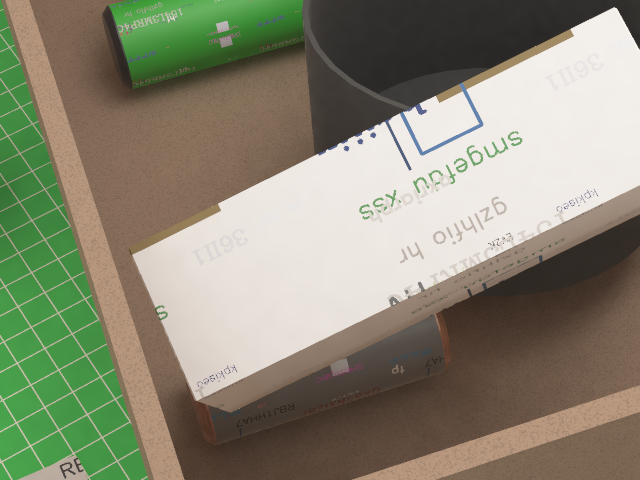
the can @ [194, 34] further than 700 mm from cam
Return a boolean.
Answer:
True
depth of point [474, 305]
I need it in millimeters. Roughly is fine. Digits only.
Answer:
857
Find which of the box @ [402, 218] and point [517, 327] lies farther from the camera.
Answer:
point [517, 327]
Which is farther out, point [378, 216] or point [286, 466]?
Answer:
point [286, 466]
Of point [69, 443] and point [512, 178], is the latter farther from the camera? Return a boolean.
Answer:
False
